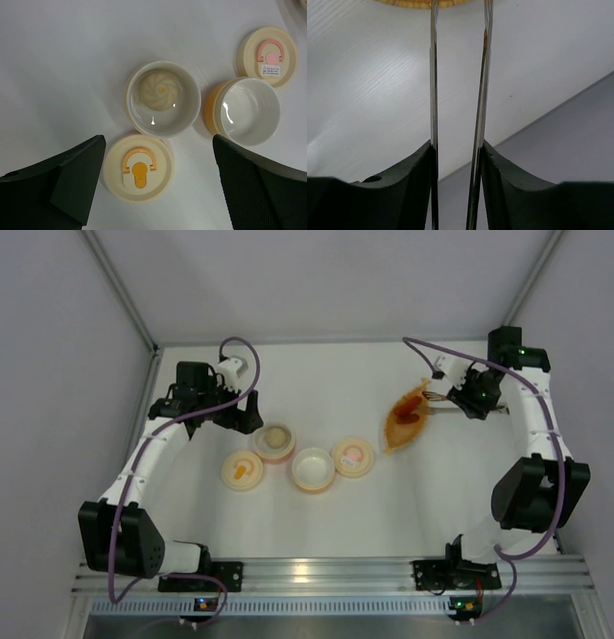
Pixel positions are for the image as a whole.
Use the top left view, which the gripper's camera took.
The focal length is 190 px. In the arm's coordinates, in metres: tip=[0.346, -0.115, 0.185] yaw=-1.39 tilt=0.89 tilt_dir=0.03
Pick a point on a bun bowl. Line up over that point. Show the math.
Bun bowl: at (189, 103)
Where the gripper would land: (143, 129)
Gap right in the picture ≈ 0.073 m
Gap up in the picture ≈ 0.038 m
Picture right, in the arm's axes = (cos(yaw), sin(yaw)) = (cos(-1.39), sin(-1.39)) = (0.180, -0.984)
Picture up, in the arm's axes = (-sin(yaw), cos(yaw)) = (0.984, 0.180)
Move = gap right · picture right + gap up · picture up = 0.073 · (0.180, -0.984) + 0.038 · (0.984, 0.180) = (0.051, -0.065) m
Goal = tip + move = (0.346, -0.115) + (0.051, -0.065) = (0.397, -0.180) m
Distance to move = √(0.051² + (-0.065)²) = 0.083 m
Lined up already (within 0.02 m)? 0.083 ≥ 0.02, so no
